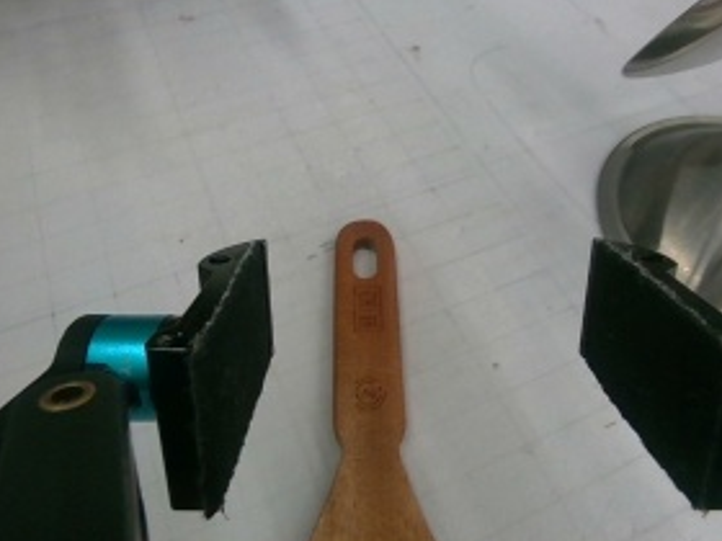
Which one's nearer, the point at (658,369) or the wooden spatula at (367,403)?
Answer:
The point at (658,369).
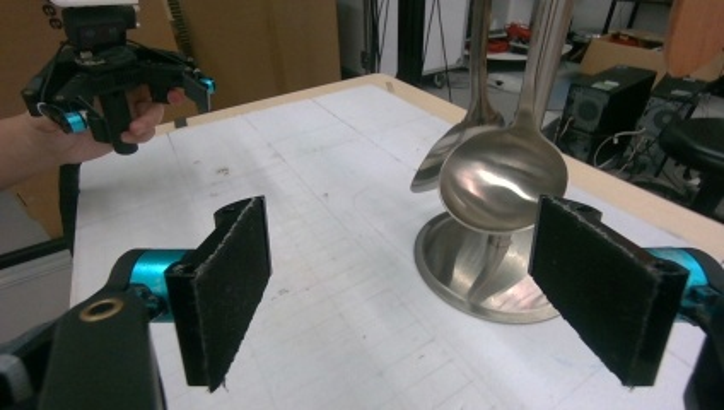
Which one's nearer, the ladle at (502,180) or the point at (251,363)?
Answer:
The ladle at (502,180).
